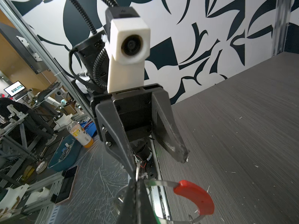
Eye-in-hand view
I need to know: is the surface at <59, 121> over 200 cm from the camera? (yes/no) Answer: No
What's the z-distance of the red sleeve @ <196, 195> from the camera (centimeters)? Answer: 11.2
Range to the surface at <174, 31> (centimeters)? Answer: 60.1
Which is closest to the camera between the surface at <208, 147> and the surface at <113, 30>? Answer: surface at <113, 30>
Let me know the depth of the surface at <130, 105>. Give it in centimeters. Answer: 15.9
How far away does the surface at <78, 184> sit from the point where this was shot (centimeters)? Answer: 54.0
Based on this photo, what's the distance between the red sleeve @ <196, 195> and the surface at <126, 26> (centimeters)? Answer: 14.7
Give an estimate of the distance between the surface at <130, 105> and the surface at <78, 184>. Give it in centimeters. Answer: 58.2
